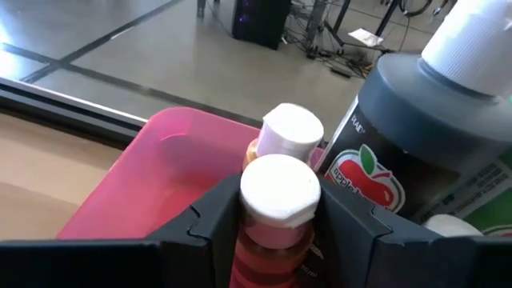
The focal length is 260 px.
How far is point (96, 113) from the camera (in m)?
0.208
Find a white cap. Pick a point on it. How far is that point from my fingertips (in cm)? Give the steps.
Where the fingertips would meet: at (279, 185), depth ≈ 10.9 cm
White cap: at (292, 129), depth ≈ 11.0 cm
Ahead = object depth − fingertip depth = 11.0 − 10.9 = 0.1 cm
Right of the fingertips ≈ 0.5 cm
Down from the fingertips ≈ -2.4 cm
Distance = √(ahead² + right² + down²) = √(0.1² + 0.5² + (-2.4)²) = 2.5 cm
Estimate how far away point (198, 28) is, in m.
2.439
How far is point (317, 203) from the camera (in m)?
0.085
